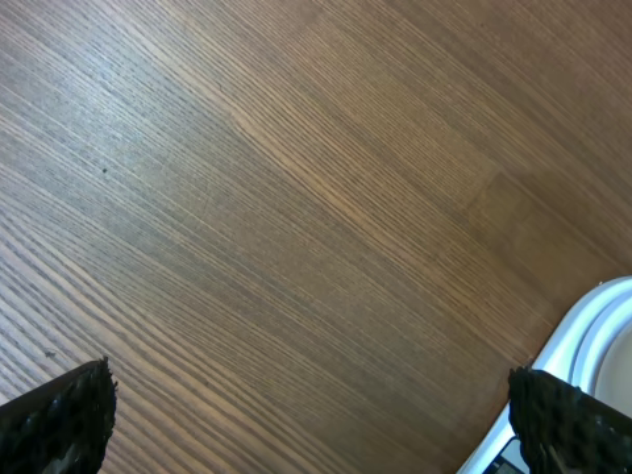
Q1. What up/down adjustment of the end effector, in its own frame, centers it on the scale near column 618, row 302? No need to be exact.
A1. down by 9 centimetres

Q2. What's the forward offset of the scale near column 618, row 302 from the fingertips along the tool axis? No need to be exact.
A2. 16 centimetres

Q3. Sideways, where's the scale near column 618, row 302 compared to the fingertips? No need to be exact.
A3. right by 20 centimetres

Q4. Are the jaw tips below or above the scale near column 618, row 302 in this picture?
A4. below

